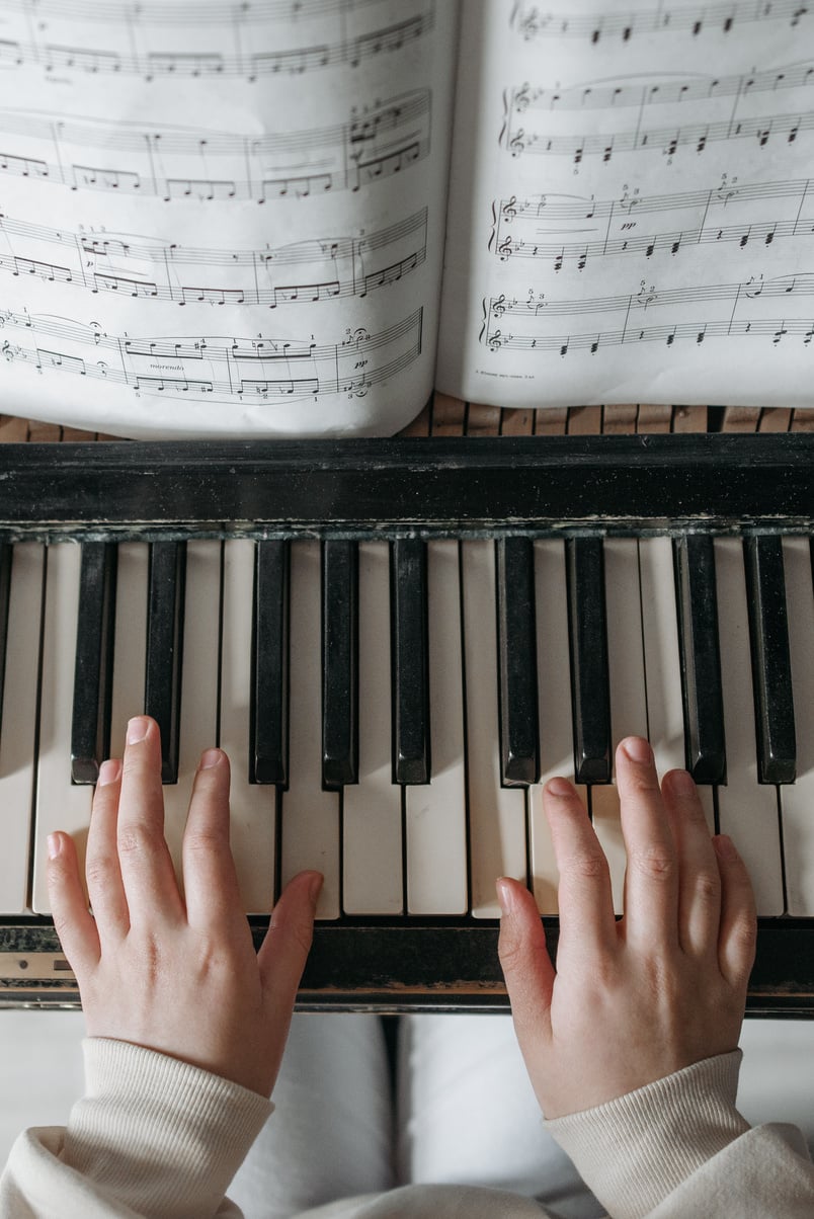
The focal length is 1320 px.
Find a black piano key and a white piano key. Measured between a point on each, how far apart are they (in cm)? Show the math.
Black piano key: at (700, 656), depth ≈ 49.6 cm
White piano key: at (741, 742), depth ≈ 50.0 cm
Offset in the image plane ≈ 3.7 cm
Depth offset = 50.0 - 49.6 = 0.4 cm
Total distance = sqrt(offset in the image plane^2 + depth offset^2) = sqrt(3.7^2 + 0.4^2) = 3.7 cm
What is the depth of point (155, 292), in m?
0.45
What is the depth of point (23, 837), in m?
0.49
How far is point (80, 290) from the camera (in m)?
0.45
